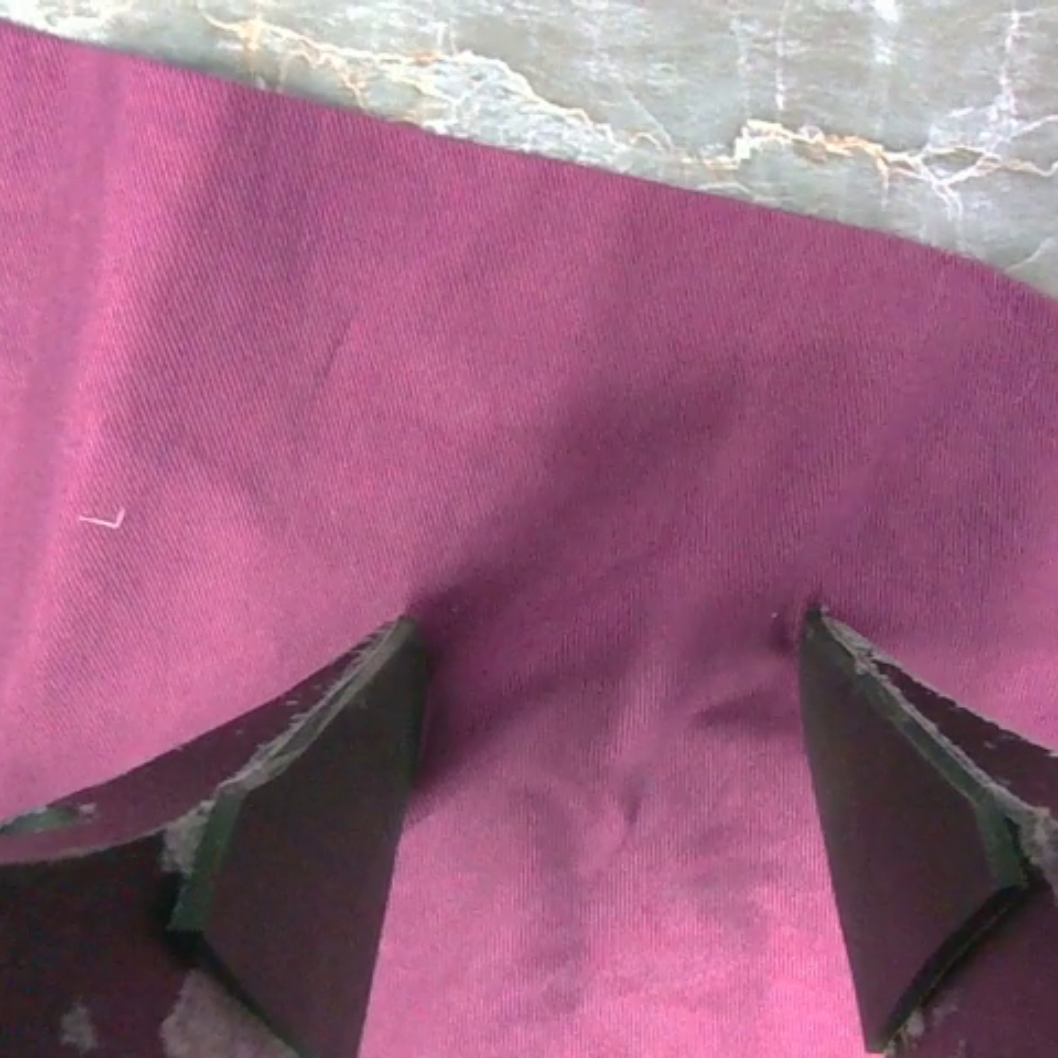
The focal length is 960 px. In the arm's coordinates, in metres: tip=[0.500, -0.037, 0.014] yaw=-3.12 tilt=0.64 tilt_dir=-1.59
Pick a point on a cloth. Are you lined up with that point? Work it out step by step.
Cloth: pixel (206, 369)
Where the gripper would land, going straight down: (608, 630)
Offset right in the picture ~ -0.059 m
Offset up in the picture ~ 0.042 m
Picture right, in the arm's axes = (cos(yaw), sin(yaw)) = (cos(-3.12), sin(-3.12)) = (-1.000, -0.022)
Picture up, in the arm's axes = (-sin(yaw), cos(yaw)) = (0.022, -1.000)
Move = offset right * picture right + offset up * picture up = -0.059 * (-1.000, -0.022) + 0.042 * (0.022, -1.000) = (0.060, -0.041) m
Goal = tip + move = (0.500, -0.037) + (0.060, -0.041) = (0.560, -0.078) m
Length of the move = sqrt(0.060**2 + (-0.041)**2) = 0.073 m
Lined up (within 0.02 m)? 0.073 >= 0.02, so no
